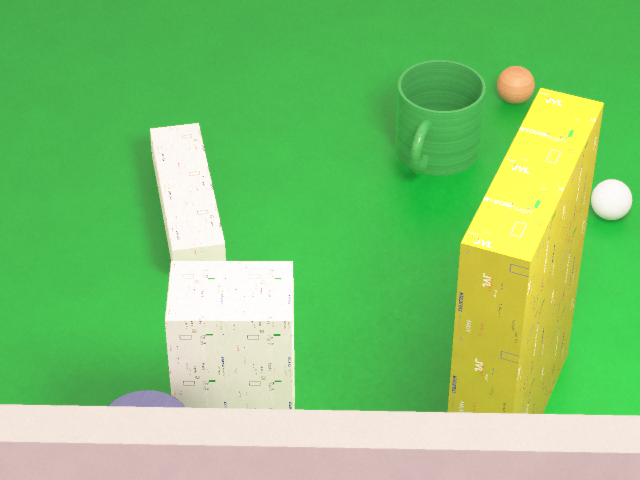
Using depth, how far is the box near (525, 262) from the ball near (515, 84)? Answer in feet. Number only.
2.0
Please tell me whether the ball near (515, 84) or point (275, 366) is farther from the camera.
ball near (515, 84)
So which is further, the mug near (439, 131) or point (231, 376)?
mug near (439, 131)
What's the camera depth reading for the box near (525, 262)? Answer in feet. Number only.
3.9
distance from camera to point (267, 390)? Answer in feet. Number only.
4.5
Please report the distance between the lens and point (625, 125). Answer in feet. Number only.
5.8
Estimate the camera's range to point (453, 274). Answer in feet. Number only.
5.2
